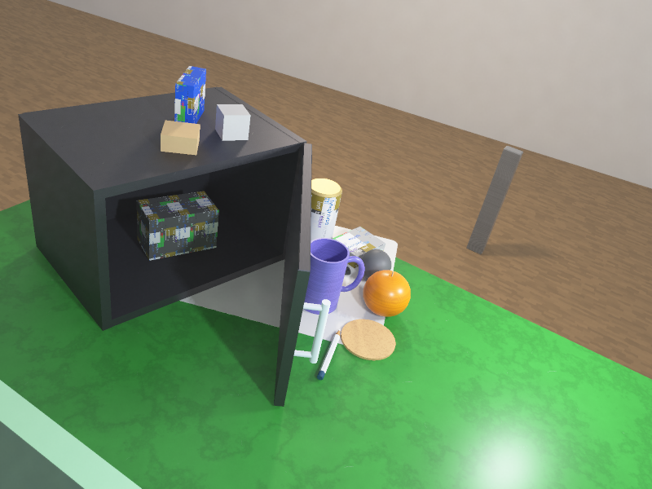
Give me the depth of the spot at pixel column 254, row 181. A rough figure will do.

104 cm.

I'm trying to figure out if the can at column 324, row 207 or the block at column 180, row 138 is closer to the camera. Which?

The block is closer to the camera.

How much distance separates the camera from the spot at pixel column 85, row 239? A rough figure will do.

Around 78 cm.

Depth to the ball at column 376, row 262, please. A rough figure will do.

Maybe 102 cm.

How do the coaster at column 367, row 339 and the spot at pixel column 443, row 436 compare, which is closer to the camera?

The nearer one is the spot at pixel column 443, row 436.

